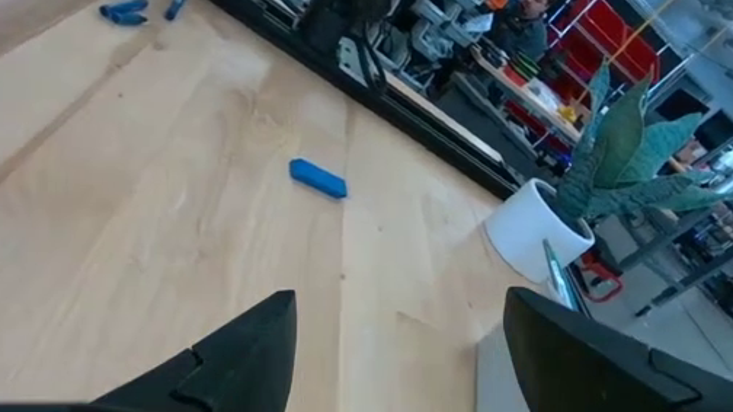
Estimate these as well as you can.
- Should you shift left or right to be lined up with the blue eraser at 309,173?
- Left
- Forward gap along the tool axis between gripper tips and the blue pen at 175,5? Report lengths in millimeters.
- 368 millimeters
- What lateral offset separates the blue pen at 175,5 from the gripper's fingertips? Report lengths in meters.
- 0.173 meters left
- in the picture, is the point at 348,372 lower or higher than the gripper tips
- Lower
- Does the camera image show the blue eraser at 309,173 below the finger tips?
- No
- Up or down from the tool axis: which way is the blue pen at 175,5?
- Up
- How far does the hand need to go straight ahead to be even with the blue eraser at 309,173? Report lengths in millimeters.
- 264 millimeters
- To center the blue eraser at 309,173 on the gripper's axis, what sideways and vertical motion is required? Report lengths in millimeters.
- 47 millimeters left / 35 millimeters down
